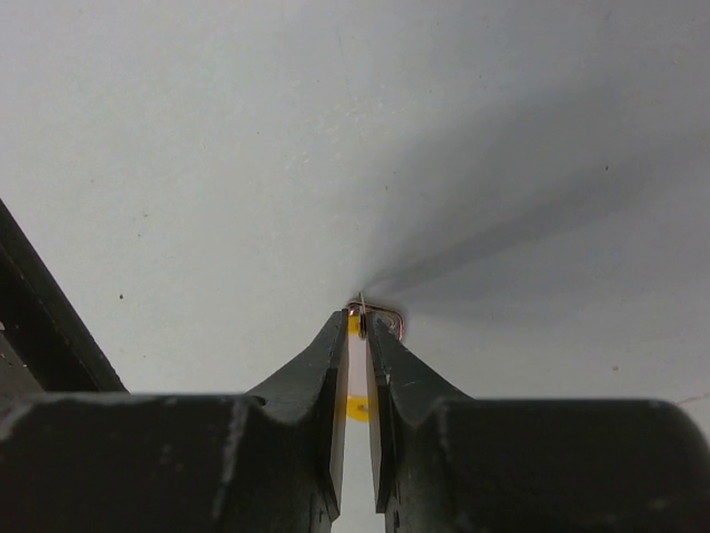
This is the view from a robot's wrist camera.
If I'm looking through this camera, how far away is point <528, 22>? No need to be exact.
The camera is 12 cm from point <528, 22>.
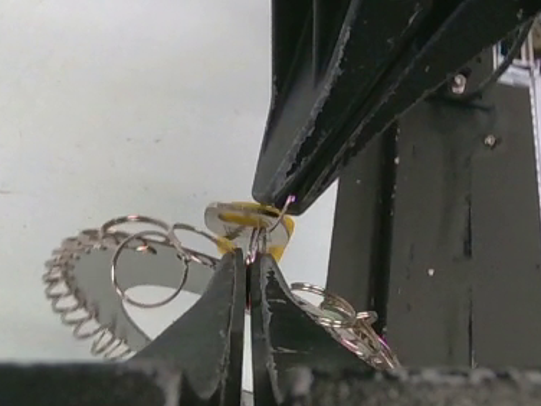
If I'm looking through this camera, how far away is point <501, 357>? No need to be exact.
The camera is 38 cm from point <501, 357>.
